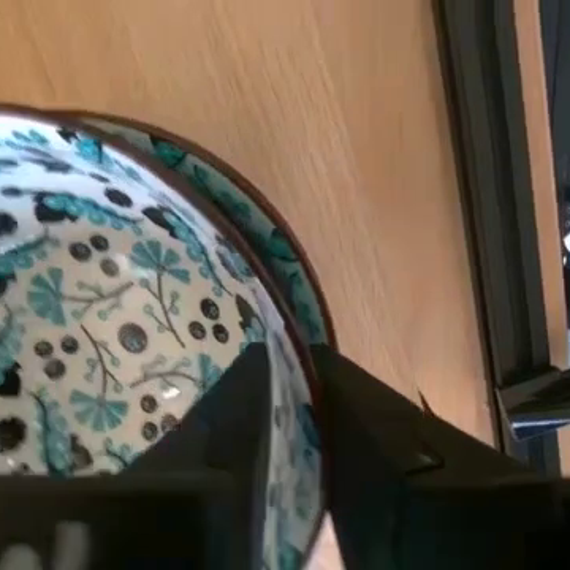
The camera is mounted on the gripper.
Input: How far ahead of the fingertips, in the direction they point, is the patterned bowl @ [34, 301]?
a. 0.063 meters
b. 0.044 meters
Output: b
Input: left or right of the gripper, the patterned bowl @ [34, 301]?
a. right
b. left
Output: b
